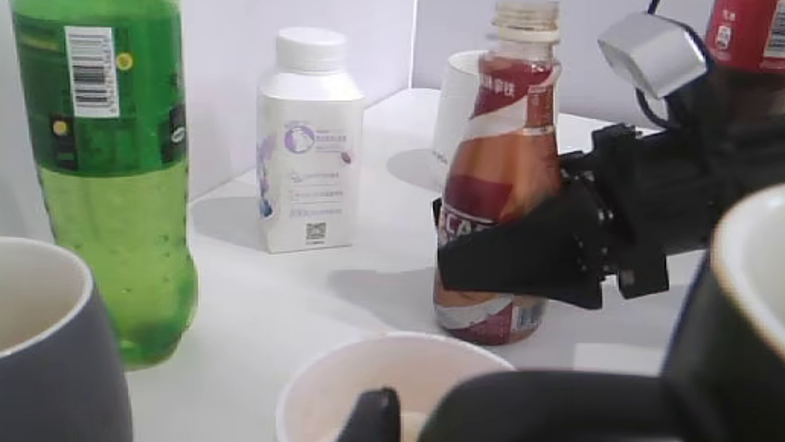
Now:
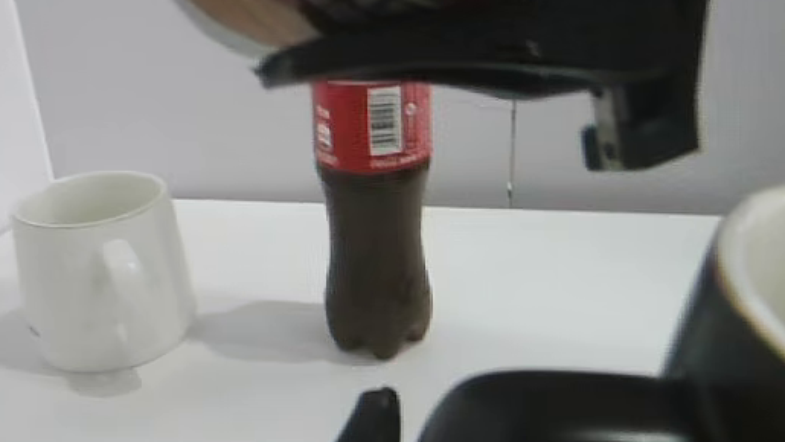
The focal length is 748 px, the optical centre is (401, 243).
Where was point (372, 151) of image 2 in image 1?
[765, 53]
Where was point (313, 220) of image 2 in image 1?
hidden
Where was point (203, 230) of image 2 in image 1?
hidden
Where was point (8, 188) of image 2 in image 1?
[388, 67]
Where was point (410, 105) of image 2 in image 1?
out of view
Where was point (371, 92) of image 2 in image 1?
[781, 1]
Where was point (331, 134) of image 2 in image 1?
[732, 34]
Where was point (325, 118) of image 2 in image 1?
[730, 20]
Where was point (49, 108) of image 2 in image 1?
[425, 10]
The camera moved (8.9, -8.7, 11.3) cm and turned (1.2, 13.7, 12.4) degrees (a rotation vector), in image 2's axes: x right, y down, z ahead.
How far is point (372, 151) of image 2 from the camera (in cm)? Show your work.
Match in image 1: (765, 53)
Lens distortion: small
Without the rotation = (765, 53) rotated by (-1.2, -13.7, -12.4) degrees = (521, 33)
Parallax in x = 521 - 372 = 149 px
Pixels from centre = 521 - 401 = 120 px
Depth = (focal length · move right - pixels from centre · move ahead) / parallax = (748 · 8.9 - 120 · 11.3) / 149 = (6657.2 - 1356) / 149 = 5301.2 / 149 = 35.6 cm
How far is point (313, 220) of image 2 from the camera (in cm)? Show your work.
Match in image 1: hidden, so can't triangulate
Depth by eye ≈ 59.2 cm
